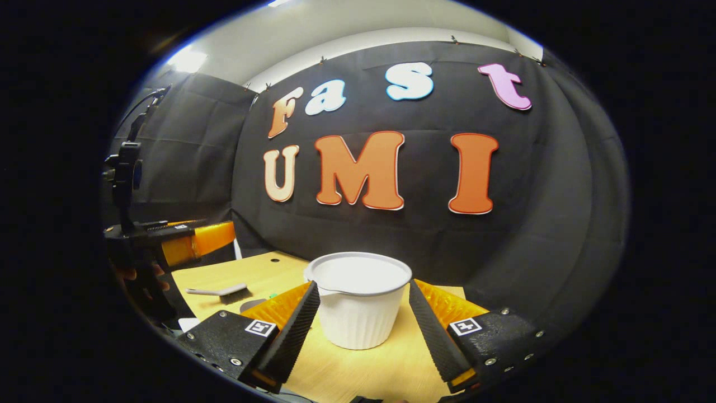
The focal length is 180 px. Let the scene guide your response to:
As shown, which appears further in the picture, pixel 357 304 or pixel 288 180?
pixel 288 180

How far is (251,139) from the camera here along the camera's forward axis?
2.856 ft

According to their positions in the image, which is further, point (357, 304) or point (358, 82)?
point (358, 82)

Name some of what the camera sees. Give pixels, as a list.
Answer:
- small broom (224, 294)

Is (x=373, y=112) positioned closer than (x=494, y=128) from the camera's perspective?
No

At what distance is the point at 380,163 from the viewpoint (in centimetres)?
57.8

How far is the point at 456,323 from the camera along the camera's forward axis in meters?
0.066

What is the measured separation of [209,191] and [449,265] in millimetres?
1293

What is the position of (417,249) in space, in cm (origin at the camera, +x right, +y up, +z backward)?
(23.1, -12.7, -63.8)

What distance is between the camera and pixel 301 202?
30.94 inches

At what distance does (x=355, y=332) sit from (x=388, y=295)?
0.414 feet

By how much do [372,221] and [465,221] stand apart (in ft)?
1.075

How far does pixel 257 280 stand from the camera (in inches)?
26.50

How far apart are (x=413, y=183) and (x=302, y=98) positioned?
0.689 meters

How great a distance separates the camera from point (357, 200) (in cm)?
66.1

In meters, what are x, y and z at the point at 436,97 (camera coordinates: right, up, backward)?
(0.266, 0.449, -0.433)

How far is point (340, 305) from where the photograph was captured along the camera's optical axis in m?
0.288

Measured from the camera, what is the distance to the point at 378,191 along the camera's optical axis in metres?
0.613
